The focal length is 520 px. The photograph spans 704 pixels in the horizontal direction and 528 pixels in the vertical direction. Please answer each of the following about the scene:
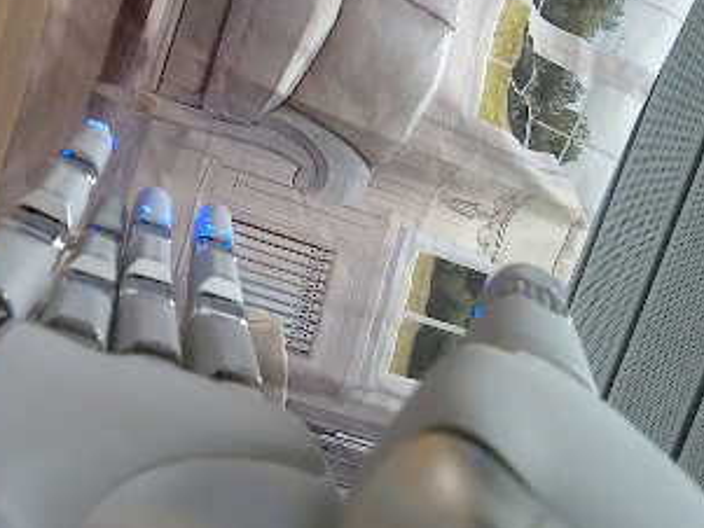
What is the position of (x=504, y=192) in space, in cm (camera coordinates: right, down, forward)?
(19.2, -9.2, 79.6)

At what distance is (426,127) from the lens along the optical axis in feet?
2.23

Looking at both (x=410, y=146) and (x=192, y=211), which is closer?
(x=192, y=211)

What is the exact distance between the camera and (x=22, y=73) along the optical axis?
46.3 cm

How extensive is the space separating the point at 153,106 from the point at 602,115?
2.118 feet

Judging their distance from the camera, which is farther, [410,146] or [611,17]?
[611,17]

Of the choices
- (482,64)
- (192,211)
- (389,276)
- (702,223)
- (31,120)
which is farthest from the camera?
(702,223)

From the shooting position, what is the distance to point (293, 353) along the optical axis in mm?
710

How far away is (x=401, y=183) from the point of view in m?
0.75

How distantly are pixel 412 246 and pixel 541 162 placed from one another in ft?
0.64

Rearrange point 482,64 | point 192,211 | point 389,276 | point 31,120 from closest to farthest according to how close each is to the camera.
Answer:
point 31,120, point 192,211, point 482,64, point 389,276

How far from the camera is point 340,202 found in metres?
0.72

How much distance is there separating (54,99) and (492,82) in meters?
0.53

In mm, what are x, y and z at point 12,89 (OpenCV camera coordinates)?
(-335, -161, 448)

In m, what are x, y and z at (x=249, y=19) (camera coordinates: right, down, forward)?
(-0.112, -0.247, 0.554)

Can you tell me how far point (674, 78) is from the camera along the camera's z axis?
1565 millimetres

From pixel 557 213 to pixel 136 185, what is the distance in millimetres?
595

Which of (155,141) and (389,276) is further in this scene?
(389,276)

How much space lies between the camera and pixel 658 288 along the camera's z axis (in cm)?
159.5

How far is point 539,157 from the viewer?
0.79 m

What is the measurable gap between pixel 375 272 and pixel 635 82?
44.8cm

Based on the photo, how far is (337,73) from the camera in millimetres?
612

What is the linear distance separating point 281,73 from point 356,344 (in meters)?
0.35
